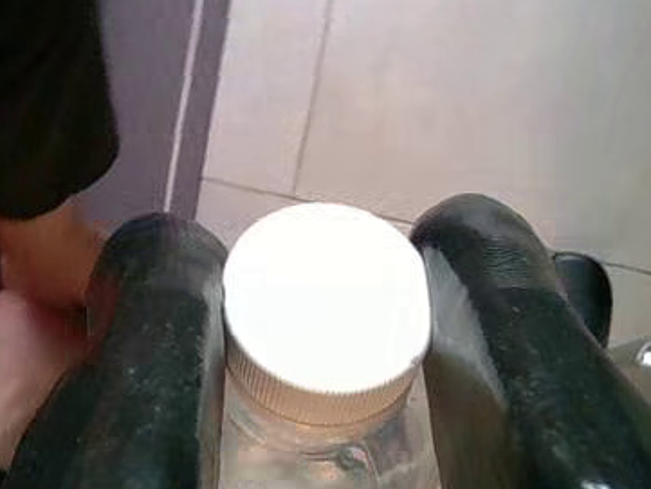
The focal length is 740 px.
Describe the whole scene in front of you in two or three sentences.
Two dark gripper fingers are on either side of a clear container with a ridged white lid. Behind them is a pale tiled floor, with a darker grey area to the left. At the left edge, part of a person's bare skin and some black fabric can be seen.
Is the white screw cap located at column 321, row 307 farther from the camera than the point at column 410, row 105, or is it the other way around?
The point at column 410, row 105
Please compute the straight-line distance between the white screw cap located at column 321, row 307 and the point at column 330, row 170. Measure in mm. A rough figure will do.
566mm
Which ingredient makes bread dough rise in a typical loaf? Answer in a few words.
Yeast, usually.
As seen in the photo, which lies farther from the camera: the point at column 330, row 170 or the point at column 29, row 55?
The point at column 330, row 170
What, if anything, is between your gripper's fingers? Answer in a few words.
A clear container with a white lid.
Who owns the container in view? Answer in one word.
Unknown
